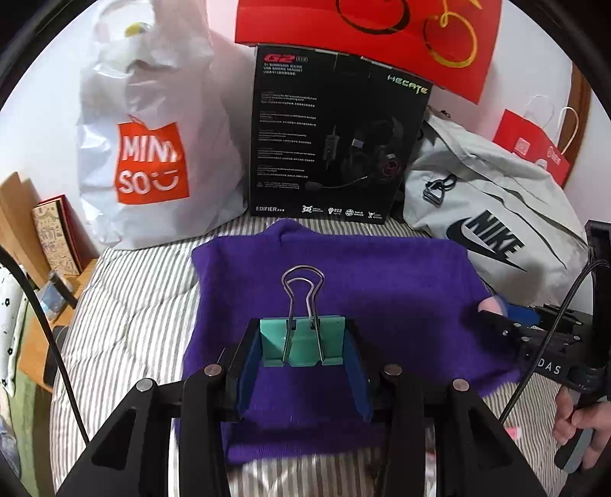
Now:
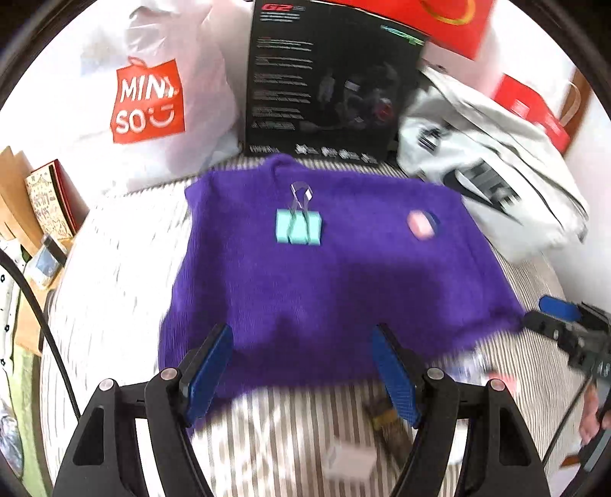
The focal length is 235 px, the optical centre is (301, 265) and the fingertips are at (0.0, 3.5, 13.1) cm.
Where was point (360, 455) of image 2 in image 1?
out of view
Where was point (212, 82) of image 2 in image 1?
[216, 141]
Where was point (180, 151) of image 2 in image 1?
[186, 213]
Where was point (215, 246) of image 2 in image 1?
[224, 316]
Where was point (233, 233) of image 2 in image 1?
[242, 301]
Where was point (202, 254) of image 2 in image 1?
[211, 324]
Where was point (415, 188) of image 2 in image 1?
[420, 246]
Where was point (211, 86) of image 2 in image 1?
[215, 146]
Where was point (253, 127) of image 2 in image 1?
[258, 186]
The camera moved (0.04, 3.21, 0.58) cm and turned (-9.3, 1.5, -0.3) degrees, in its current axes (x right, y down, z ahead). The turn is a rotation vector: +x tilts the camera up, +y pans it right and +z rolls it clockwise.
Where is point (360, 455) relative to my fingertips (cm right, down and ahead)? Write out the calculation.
Match in image 1: out of view, so can't triangulate
Depth ≈ 11.5 cm
Right of the camera ≈ 3.9 cm
Down from the camera ≈ 12.7 cm
From the fingertips = (right, down, depth) − fingertips = (3.9, 12.7, 11.5) − (0.0, 3.5, 13.1) = (3.9, 9.2, -1.6) cm
Between the fingers? no
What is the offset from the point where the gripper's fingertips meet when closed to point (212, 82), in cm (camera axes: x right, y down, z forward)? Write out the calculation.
Match in image 1: (216, 141)
Lens distortion: too large to triangulate
Depth ≈ 17.4 cm
Right of the camera ≈ -9.2 cm
Down from the camera ≈ -18.9 cm
From the fingertips = (right, down, depth) − fingertips = (-9.2, -18.9, 17.4) − (0.0, 3.5, 13.1) = (-9.2, -22.4, 4.3) cm
Between the fingers? no
